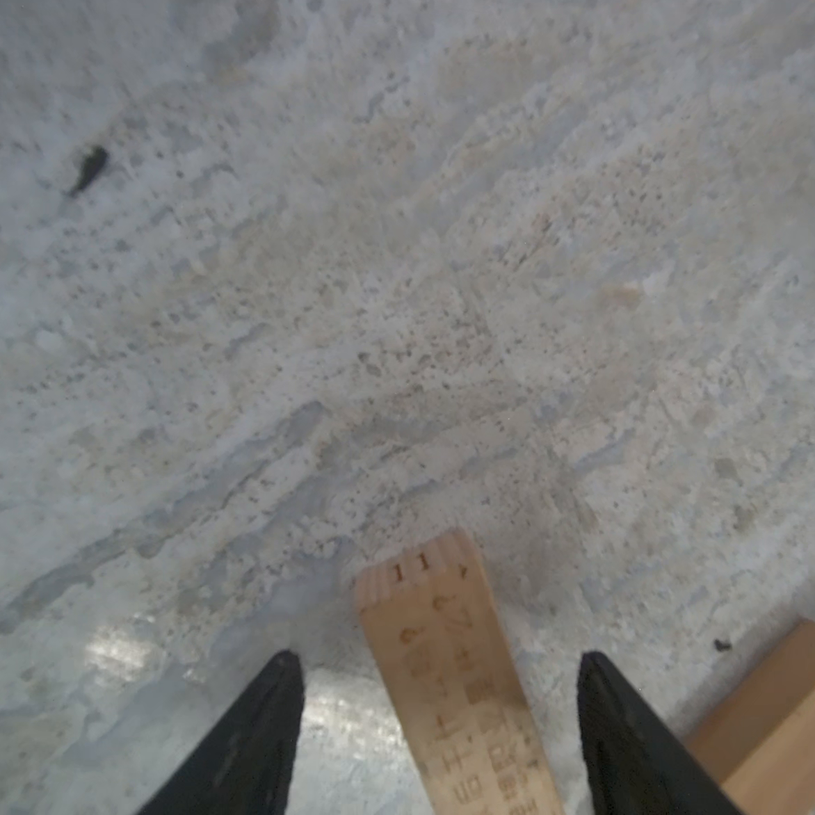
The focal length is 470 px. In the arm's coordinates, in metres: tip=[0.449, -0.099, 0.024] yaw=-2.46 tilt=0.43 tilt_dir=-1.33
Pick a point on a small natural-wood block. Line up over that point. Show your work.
Small natural-wood block: at (421, 596)
Where the gripper would land: (443, 669)
Gap right in the image ≈ -0.005 m
Gap up in the image ≈ 0.019 m
Image right, in the arm's axes = (cos(yaw), sin(yaw)) = (cos(-2.46), sin(-2.46)) = (-0.777, -0.630)
Image up, in the arm's axes = (-sin(yaw), cos(yaw)) = (0.630, -0.777)
Move = gap right × image right + gap up × image up = -0.005 × (-0.777, -0.630) + 0.019 × (0.630, -0.777) = (0.016, -0.012) m
Target = tip + move = (0.449, -0.099) + (0.016, -0.012) = (0.465, -0.111) m
Distance to move = √(0.016² + (-0.012)²) = 0.02000 m
Lined up before moving (within 0.02 m)? 0.02000 ≥ 0.02, so no
